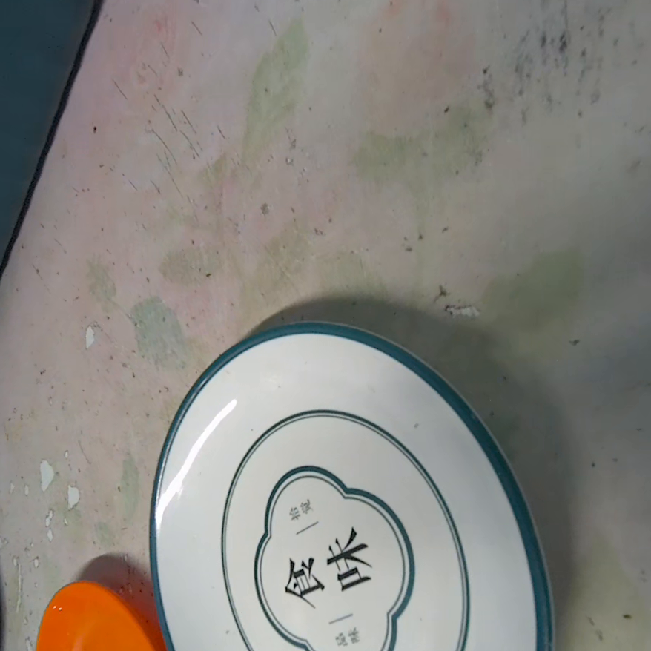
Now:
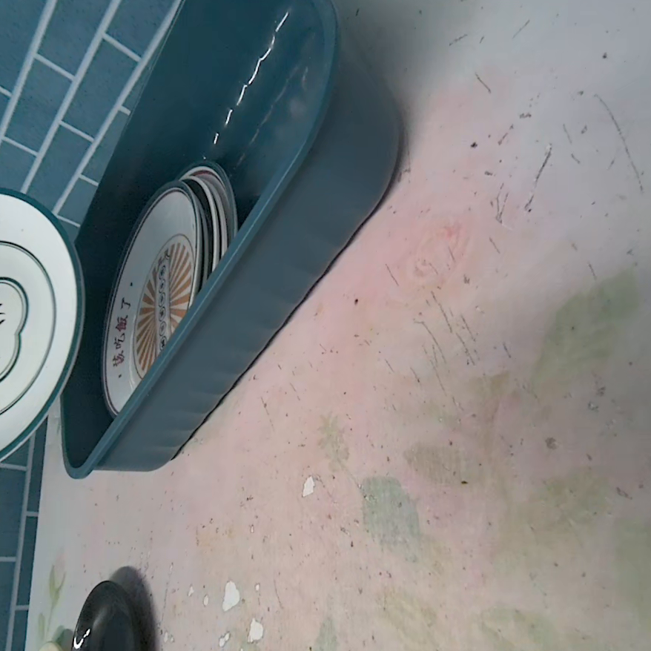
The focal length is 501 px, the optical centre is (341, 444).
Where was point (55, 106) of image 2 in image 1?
out of view
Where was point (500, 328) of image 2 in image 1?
[213, 113]
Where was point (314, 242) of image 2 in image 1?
[27, 61]
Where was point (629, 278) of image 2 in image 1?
[300, 25]
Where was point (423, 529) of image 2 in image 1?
[184, 332]
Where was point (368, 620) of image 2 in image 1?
[157, 438]
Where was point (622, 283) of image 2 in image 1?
[296, 32]
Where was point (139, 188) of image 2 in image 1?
out of view
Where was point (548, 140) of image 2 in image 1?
out of view
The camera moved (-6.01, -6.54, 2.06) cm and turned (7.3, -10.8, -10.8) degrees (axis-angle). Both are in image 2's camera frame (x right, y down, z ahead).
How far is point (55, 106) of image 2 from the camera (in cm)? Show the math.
Same point in image 1: out of view, so can't triangulate
Depth by eye ≈ 54.4 cm
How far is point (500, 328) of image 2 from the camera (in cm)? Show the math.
Same point in image 1: (213, 113)
Lens distortion: small, but non-square pixels can throw off triangulation
Depth by eye ≈ 22.5 cm
